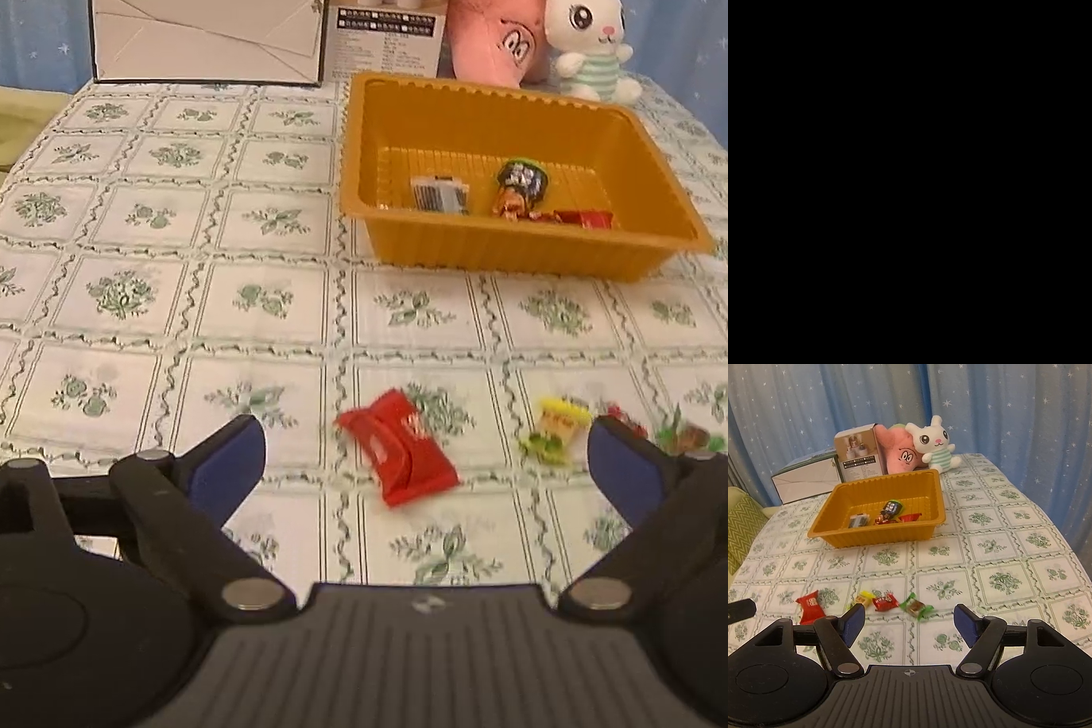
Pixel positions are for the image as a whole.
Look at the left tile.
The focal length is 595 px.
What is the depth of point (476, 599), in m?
0.060
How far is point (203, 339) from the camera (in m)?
0.340
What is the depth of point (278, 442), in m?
0.297
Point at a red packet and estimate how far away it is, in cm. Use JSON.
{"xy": [400, 447], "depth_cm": 28.0}
